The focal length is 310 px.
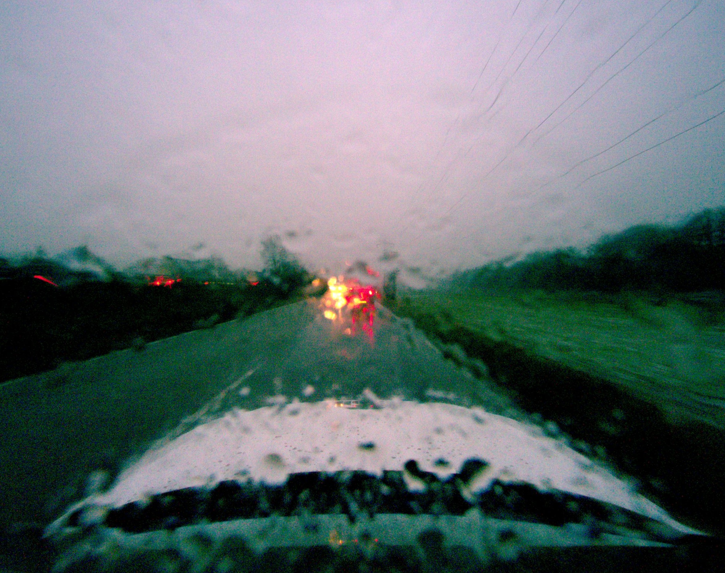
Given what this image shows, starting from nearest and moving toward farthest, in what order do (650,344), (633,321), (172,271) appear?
(650,344), (633,321), (172,271)

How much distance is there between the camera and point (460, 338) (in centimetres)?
850

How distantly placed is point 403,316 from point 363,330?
4912 mm

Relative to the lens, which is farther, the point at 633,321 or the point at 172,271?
the point at 172,271

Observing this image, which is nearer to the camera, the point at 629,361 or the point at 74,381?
the point at 74,381

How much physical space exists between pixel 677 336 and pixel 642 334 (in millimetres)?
1942

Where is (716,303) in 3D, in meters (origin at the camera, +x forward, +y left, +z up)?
(48.09, -53.45, -2.55)

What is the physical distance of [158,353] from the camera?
7227 mm

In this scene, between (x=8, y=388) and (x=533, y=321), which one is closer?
(x=8, y=388)

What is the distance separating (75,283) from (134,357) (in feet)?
61.6

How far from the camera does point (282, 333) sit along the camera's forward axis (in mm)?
10166

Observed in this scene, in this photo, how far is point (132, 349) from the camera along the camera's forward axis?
781cm

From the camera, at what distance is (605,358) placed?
18440 millimetres

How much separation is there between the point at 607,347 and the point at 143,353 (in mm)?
25814

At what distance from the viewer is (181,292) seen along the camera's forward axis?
99.4 feet

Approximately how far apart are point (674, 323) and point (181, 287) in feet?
164

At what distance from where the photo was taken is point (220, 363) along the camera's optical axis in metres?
6.23

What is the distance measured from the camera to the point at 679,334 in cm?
2545

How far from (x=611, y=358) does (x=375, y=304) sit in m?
14.2

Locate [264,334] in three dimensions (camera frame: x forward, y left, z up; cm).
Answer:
(989, 322, -152)

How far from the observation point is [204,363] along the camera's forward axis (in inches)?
244

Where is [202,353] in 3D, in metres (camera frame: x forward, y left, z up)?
(7.19, 3.81, -1.57)

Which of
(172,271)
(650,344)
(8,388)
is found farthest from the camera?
(172,271)
